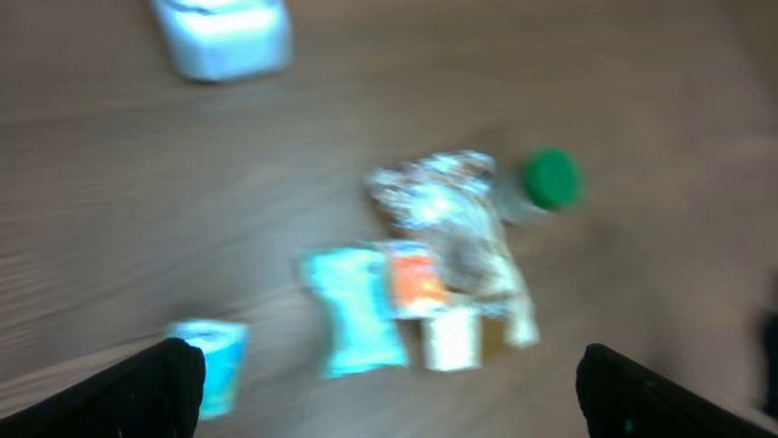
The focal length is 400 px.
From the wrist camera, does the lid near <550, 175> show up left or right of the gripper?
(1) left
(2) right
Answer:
2
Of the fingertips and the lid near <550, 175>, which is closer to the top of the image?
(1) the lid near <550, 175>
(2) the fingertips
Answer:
1
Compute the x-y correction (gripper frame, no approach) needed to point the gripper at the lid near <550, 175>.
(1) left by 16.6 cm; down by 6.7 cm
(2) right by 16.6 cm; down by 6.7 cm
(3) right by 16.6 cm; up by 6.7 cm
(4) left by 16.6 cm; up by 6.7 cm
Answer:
2
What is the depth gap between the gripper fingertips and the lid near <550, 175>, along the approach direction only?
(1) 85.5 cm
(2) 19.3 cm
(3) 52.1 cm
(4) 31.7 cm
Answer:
4
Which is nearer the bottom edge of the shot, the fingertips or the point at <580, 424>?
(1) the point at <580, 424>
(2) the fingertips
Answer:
1
